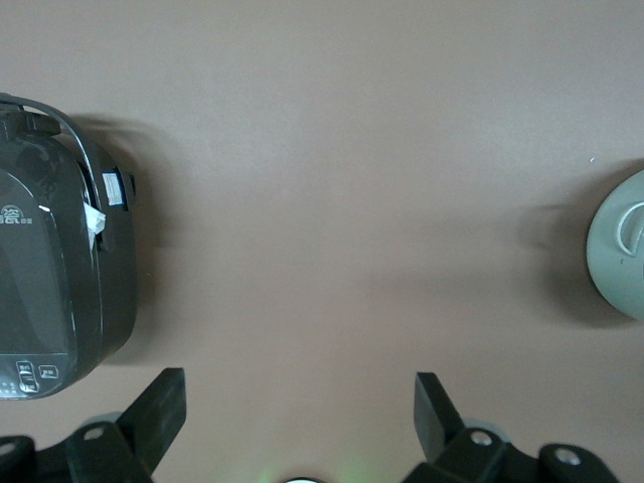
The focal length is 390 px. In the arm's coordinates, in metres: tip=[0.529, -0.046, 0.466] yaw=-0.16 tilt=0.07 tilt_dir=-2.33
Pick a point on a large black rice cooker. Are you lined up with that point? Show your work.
Large black rice cooker: pixel (49, 272)
Going straight down, the gripper lands at: (329, 243)
Error right in the picture ≈ -0.329 m
Error up in the picture ≈ -0.006 m
Picture right, in the arm's axes = (cos(yaw), sin(yaw)) = (cos(-0.16), sin(-0.16)) = (0.987, -0.159)
Picture up, in the arm's axes = (-sin(yaw), cos(yaw)) = (0.159, 0.987)
Move = error right × picture right + error up × picture up = -0.329 × (0.987, -0.159) + (-0.006) × (0.159, 0.987) = (-0.326, 0.046) m
Target = tip + move = (0.529, -0.046) + (-0.326, 0.046) = (0.203, 0.000) m
Distance to move = √((-0.326)² + 0.046²) = 0.329 m
Lined up (within 0.02 m)? 0.329 ≥ 0.02, so no
